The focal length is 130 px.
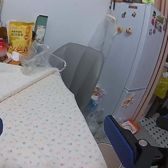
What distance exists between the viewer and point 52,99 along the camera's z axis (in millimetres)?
527

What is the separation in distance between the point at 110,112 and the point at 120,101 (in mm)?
206

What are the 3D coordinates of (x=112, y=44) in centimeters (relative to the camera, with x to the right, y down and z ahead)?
(32.4, -41.9, 132.7)

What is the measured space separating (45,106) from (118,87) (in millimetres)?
985

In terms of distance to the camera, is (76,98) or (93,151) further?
(76,98)

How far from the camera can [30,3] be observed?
0.90 meters

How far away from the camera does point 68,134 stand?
0.39 m

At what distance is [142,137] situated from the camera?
1.48m

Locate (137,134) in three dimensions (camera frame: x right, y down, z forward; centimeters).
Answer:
(74.4, 65.9, 150.4)

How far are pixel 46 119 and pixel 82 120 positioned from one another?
13.5 cm

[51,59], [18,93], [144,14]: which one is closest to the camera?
[18,93]

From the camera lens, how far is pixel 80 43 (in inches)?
52.67

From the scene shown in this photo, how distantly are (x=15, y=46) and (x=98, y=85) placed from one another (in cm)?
106.6

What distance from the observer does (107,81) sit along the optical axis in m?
1.45

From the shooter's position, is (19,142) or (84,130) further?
(84,130)

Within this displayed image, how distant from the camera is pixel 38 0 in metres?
0.92

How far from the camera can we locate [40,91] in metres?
0.56
